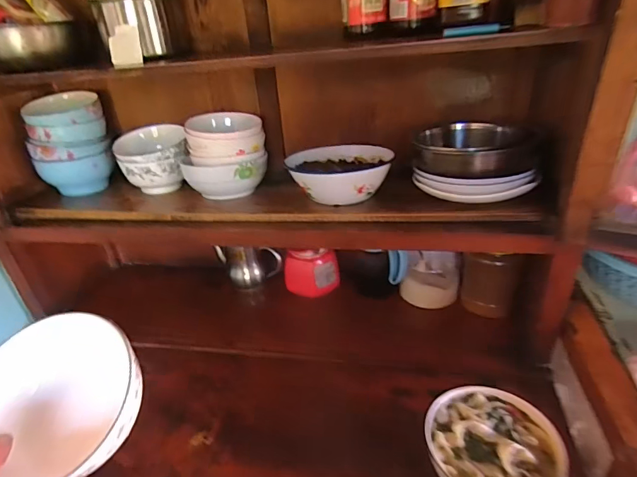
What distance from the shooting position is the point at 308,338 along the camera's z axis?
0.880 metres

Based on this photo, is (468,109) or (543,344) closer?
(543,344)

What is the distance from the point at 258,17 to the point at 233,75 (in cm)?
11.7

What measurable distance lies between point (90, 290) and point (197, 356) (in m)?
0.379

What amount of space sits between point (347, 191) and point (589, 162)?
0.316 m

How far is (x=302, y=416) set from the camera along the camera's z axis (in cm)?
63.0

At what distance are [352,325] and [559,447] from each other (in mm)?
462

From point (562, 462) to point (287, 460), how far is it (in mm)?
347

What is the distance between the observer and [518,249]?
1.842 feet

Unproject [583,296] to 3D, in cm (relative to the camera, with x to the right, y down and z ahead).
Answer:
(44.5, 9.7, 67.5)

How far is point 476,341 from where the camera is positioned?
738 mm

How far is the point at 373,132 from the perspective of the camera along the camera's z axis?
0.749 m

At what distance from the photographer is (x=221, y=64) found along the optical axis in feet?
1.769

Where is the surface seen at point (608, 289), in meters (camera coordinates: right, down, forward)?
(0.457, 0.080, 0.633)

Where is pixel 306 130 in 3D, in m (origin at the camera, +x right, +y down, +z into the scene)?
(-0.023, -0.212, 0.786)

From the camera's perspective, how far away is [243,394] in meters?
0.668

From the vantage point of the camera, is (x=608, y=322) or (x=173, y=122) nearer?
(x=608, y=322)

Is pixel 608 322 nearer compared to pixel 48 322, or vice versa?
pixel 48 322

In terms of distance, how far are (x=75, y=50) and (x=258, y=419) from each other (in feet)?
2.325

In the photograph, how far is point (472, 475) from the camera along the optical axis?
452 millimetres

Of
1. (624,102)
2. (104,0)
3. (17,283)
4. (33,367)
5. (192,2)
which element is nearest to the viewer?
(33,367)

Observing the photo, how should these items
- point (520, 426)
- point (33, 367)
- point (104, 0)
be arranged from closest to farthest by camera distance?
1. point (33, 367)
2. point (520, 426)
3. point (104, 0)

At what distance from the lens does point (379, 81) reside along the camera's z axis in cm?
69.8
